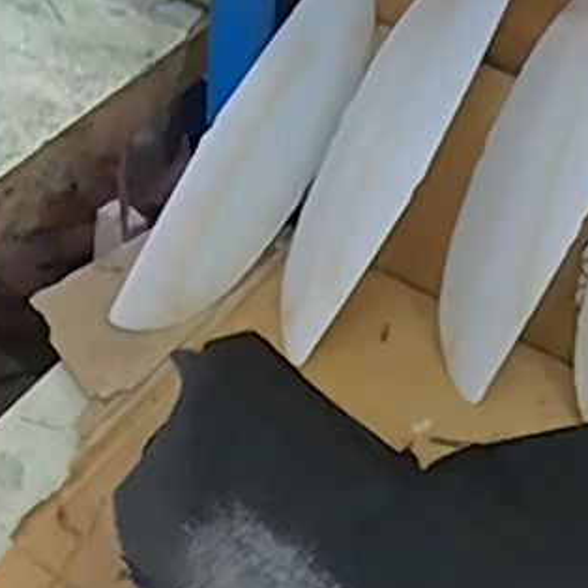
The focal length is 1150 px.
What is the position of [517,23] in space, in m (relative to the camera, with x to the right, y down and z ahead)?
(0.107, -0.130, 0.575)

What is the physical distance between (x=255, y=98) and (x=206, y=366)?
212mm

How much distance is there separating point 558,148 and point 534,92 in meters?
0.033

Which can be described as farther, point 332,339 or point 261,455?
point 332,339

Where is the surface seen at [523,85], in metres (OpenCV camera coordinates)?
(0.112, -0.102, 0.584)

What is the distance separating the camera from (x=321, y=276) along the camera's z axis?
0.604 meters

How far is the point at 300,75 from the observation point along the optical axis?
607 millimetres

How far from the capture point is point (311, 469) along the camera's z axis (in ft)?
1.294

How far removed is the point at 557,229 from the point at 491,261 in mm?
42

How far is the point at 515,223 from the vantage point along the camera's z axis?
0.584 m

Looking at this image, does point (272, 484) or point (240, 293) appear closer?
point (272, 484)

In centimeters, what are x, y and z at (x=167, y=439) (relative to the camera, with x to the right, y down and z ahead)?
(-4.5, 5.2, 40.8)

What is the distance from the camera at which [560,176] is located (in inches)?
22.20

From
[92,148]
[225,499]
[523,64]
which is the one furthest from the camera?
[92,148]

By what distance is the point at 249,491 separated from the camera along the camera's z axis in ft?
1.275

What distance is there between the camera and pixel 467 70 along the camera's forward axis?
0.558 meters

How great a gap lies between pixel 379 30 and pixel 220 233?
132 mm

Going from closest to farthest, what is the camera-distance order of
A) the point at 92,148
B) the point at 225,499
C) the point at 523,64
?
the point at 225,499, the point at 523,64, the point at 92,148

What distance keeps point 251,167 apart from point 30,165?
0.417 feet

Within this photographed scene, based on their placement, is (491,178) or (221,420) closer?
(221,420)

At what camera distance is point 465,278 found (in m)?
0.607

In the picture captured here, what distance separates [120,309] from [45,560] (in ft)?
0.482

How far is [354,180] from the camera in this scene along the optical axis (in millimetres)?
603
